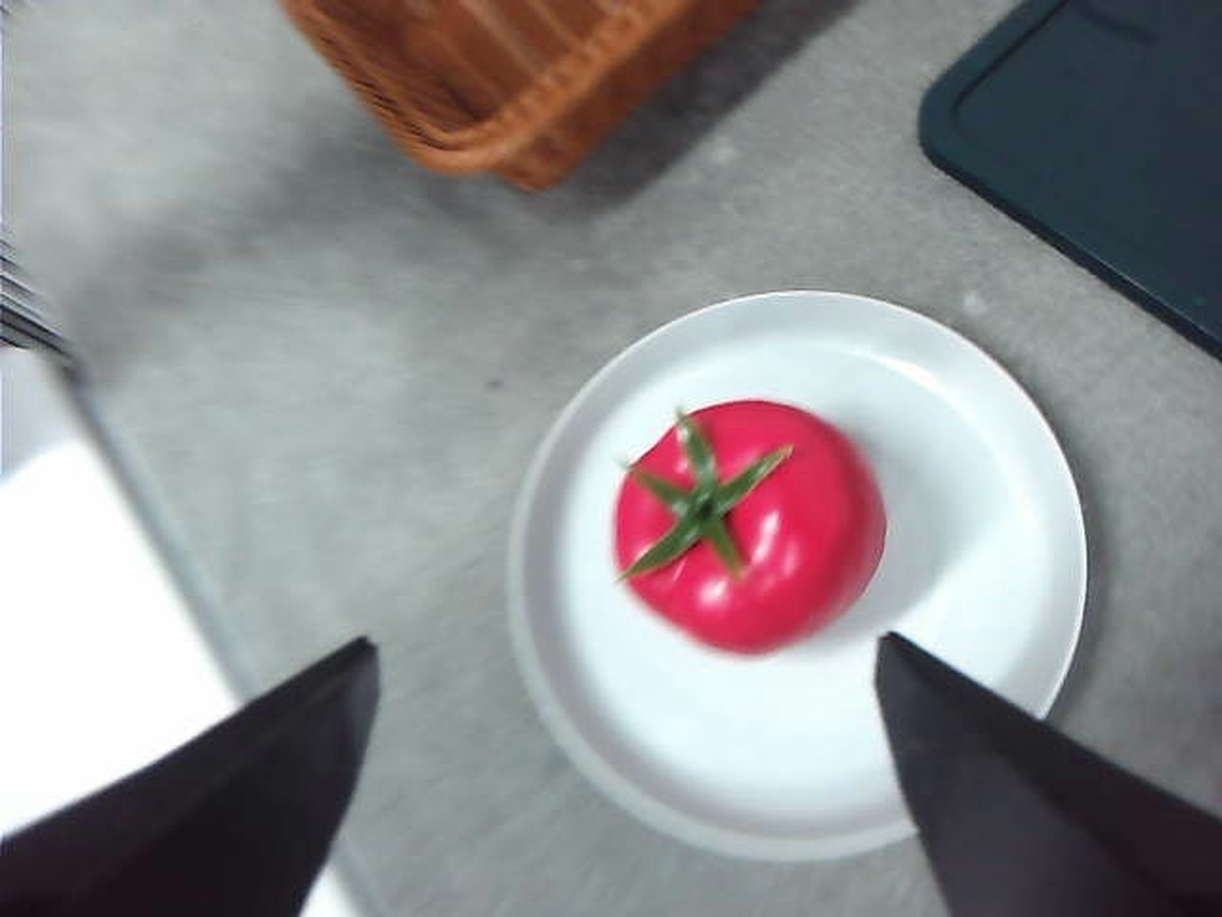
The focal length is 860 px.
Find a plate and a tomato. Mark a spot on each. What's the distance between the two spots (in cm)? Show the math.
Plate: pixel (993, 572), depth ~ 27.4 cm
Tomato: pixel (749, 522), depth ~ 24.3 cm
Offset in the image plane ~ 8.3 cm
Depth offset = 27.4 - 24.3 = 3.1 cm
Straight-line distance = sqrt(offset in the image plane**2 + depth offset**2) = sqrt(8.3**2 + 3.1**2) = 8.9 cm
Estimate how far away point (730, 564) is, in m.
0.24
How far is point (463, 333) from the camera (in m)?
0.38
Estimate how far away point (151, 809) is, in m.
0.08
